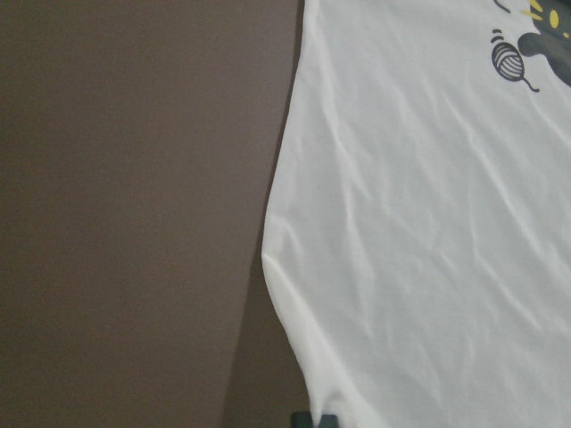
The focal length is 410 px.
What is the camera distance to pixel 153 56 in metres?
0.21

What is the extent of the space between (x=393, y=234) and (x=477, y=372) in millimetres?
87

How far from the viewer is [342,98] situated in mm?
243

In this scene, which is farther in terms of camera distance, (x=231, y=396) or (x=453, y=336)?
(x=453, y=336)

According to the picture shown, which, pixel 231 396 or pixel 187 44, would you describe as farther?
pixel 187 44

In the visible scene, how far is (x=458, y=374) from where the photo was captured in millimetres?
221

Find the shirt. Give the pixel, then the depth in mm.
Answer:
(428, 251), 235 mm

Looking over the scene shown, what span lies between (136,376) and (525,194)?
0.25 meters

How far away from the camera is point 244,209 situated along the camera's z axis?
20.6 centimetres

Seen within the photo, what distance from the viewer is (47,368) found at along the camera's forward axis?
6.39 inches

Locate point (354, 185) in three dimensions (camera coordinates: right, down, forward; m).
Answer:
(0.038, -0.017, 0.230)

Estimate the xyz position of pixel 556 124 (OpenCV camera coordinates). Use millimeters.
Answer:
(197, -67, 301)

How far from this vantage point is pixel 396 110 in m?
0.25

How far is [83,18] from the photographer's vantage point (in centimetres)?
20.4

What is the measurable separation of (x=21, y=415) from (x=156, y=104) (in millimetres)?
144

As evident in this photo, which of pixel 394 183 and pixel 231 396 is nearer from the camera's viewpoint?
pixel 231 396

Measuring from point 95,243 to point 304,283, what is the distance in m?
0.10

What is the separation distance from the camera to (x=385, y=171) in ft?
0.79
